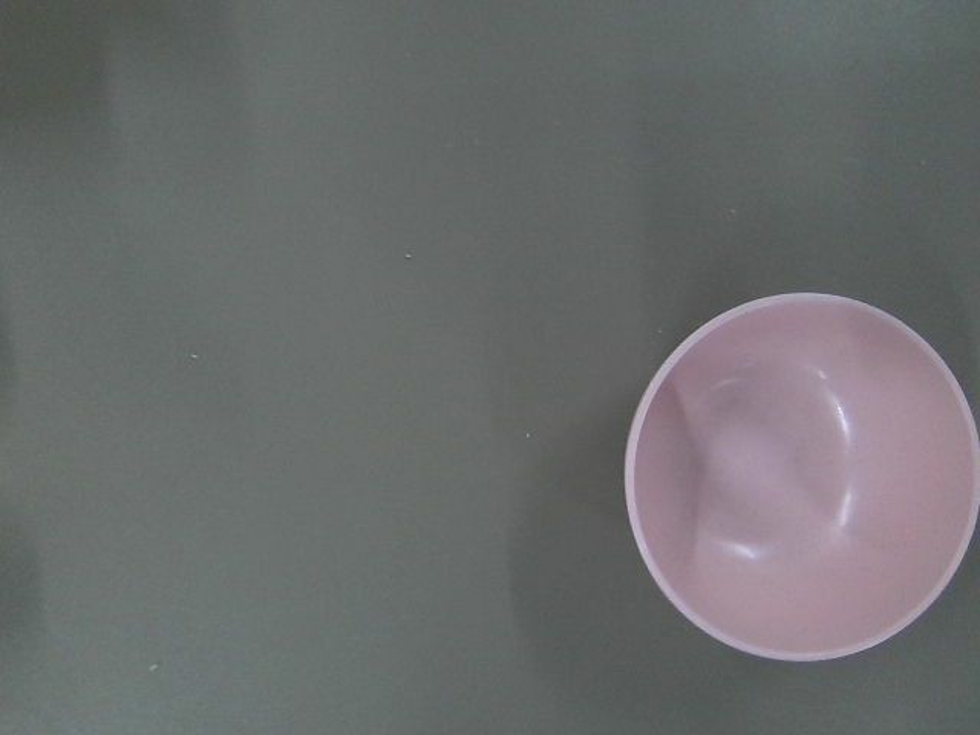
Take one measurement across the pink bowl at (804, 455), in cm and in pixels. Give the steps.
Physical size ≈ 13.2 cm
Opposite edges: (802, 294), (802, 659)
Size in pixels = 659 − 294 = 365 px
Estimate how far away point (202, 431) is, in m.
0.302
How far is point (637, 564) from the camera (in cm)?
31.1
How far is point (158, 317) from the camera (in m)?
0.302
